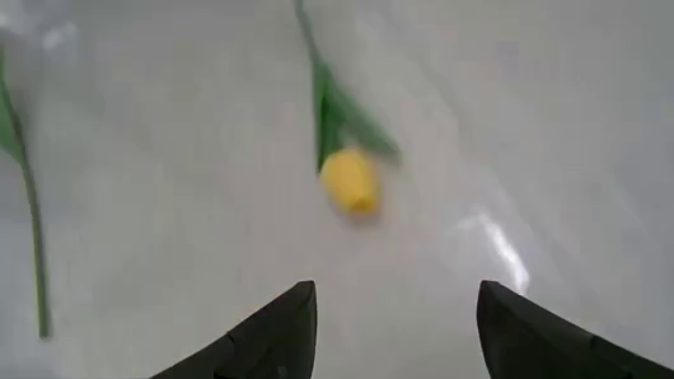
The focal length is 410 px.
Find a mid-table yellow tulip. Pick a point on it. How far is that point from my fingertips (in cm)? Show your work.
Where the fingertips would meet: pixel (402, 301), depth ≈ 10.9 cm
Mid-table yellow tulip: pixel (351, 181), depth ≈ 27.0 cm
Ahead = object depth - fingertip depth = 27.0 - 10.9 = 16.1 cm
Right of the fingertips ≈ -1.8 cm
Down from the fingertips ≈ -5.1 cm
Total distance = sqrt(ahead^2 + right^2 + down^2) = sqrt(16.1^2 + (-1.8)^2 + (-5.1)^2) = 17.0 cm
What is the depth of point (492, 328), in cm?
9.5
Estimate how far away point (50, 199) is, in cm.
37.1
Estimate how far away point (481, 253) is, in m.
0.263
